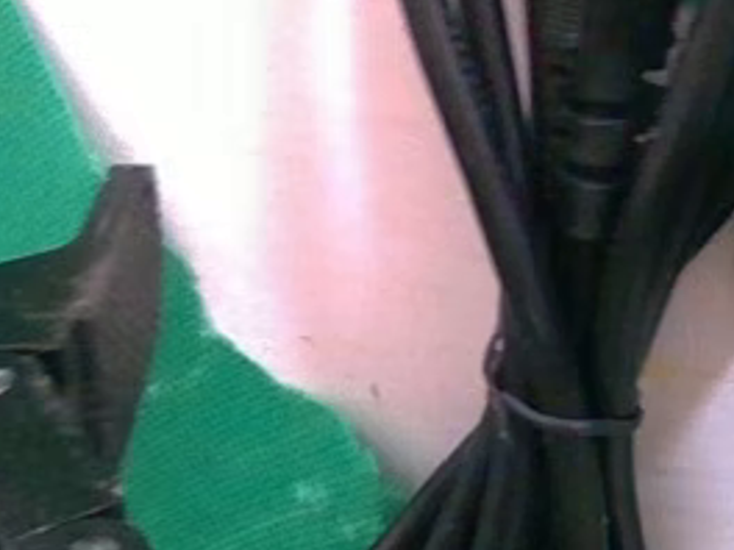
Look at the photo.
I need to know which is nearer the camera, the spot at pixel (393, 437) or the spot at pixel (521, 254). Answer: Should be the spot at pixel (521, 254).
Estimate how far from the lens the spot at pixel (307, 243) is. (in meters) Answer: Roughly 0.188 metres from the viewpoint.
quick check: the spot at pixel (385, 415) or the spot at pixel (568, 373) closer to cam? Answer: That's the spot at pixel (568, 373).
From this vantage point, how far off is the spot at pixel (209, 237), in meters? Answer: Looks like 0.193 metres.
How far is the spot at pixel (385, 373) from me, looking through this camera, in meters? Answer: Approximately 0.193 metres.
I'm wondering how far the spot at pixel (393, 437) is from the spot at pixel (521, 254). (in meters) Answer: roughly 0.059 metres
